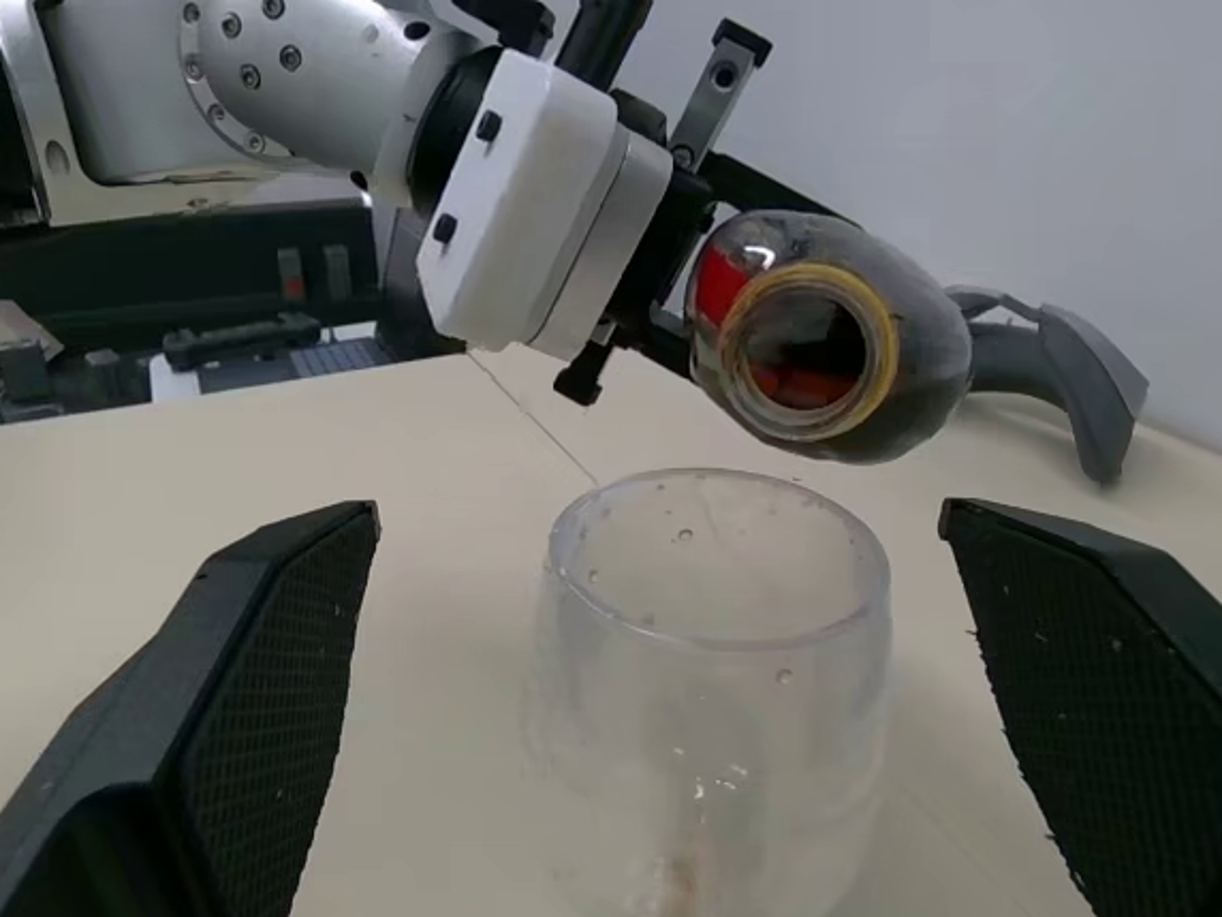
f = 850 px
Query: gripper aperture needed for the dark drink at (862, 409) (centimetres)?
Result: 4.1 cm
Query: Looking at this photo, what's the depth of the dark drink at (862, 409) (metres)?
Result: 0.143 m
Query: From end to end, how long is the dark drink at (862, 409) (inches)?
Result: 2.3 in
